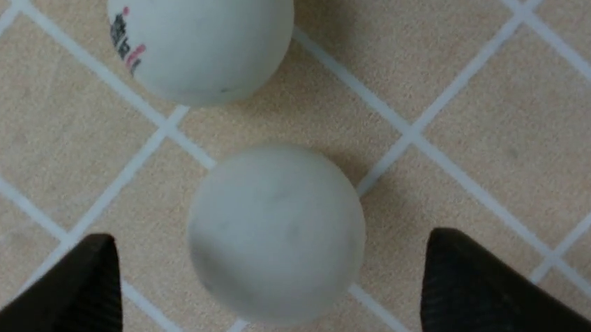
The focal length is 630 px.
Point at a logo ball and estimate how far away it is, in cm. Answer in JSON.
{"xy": [200, 11], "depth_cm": 11.9}
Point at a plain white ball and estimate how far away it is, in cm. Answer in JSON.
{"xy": [277, 230], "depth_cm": 12.8}
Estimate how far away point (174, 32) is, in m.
0.120
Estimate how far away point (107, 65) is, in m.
0.159
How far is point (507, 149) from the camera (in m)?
0.158
